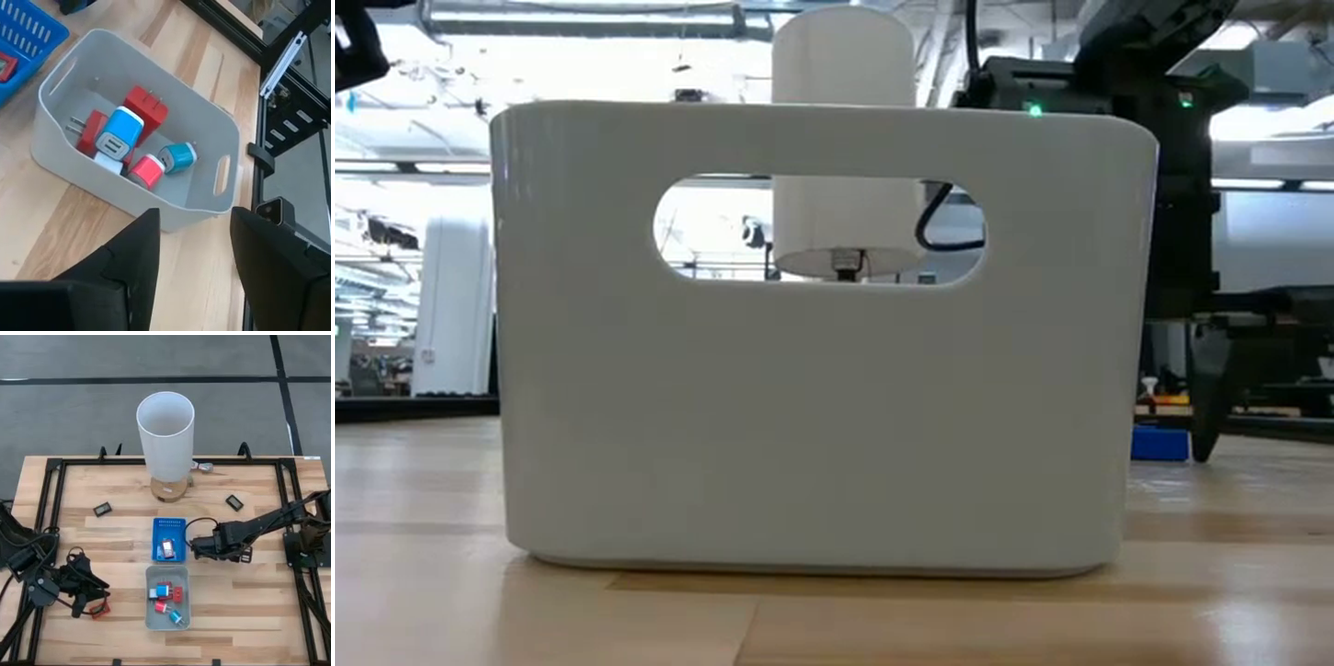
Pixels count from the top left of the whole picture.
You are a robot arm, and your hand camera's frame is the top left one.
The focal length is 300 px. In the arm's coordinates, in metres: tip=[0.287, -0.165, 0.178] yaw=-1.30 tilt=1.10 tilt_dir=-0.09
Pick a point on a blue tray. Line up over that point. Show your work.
Blue tray: pixel (14, 26)
Spot straight below the gripper: (54, 310)
Offset right in the picture ≈ -0.113 m
Offset up in the picture ≈ 0.258 m
Picture right, in the arm's axes = (cos(yaw), sin(yaw)) = (cos(-1.30), sin(-1.30)) = (0.267, -0.964)
Picture up, in the arm's axes = (-sin(yaw), cos(yaw)) = (0.964, 0.267)
Move = offset right × picture right + offset up × picture up = -0.113 × (0.267, -0.964) + 0.258 × (0.964, 0.267) = (0.219, 0.178) m
Goal = tip + move = (0.287, -0.165) + (0.219, 0.178) = (0.506, 0.013) m
Distance to move = √(0.219² + 0.178²) = 0.282 m
Lined up before the move (within 0.02 m)? 0.282 ≥ 0.02, so no
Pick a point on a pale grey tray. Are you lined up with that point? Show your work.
Pale grey tray: pixel (64, 143)
Spot straight below the gripper: (54, 310)
Offset right in the picture ≈ -0.036 m, ignoring height (the point only appears right of the landing spot because of the viewpoint)
Offset up in the picture ≈ 0.110 m
Picture right, in the arm's axes = (cos(yaw), sin(yaw)) = (cos(-1.30), sin(-1.30)) = (0.267, -0.964)
Picture up, in the arm's axes = (-sin(yaw), cos(yaw)) = (0.964, 0.267)
Move = offset right × picture right + offset up × picture up = -0.036 × (0.267, -0.964) + 0.110 × (0.964, 0.267) = (0.096, 0.064) m
Goal = tip + move = (0.287, -0.165) + (0.096, 0.064) = (0.383, -0.101) m
Distance to move = √(0.096² + 0.064²) = 0.115 m
Lined up (within 0.02 m)? 0.115 ≥ 0.02, so no
